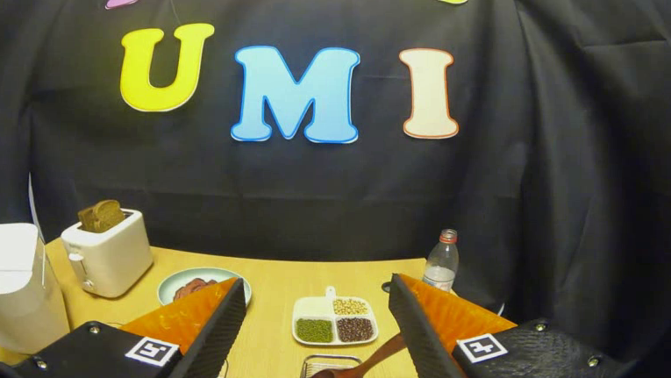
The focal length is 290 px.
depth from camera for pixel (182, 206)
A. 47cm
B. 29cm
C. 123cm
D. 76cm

D

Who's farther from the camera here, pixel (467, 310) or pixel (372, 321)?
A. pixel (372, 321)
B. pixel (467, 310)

A

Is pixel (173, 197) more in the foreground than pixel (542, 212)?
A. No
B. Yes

A

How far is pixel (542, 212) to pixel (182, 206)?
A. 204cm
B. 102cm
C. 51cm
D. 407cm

B

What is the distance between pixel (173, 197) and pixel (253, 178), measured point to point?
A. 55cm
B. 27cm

B

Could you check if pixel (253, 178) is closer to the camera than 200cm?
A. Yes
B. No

A

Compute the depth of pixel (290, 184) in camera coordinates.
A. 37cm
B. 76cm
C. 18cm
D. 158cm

B

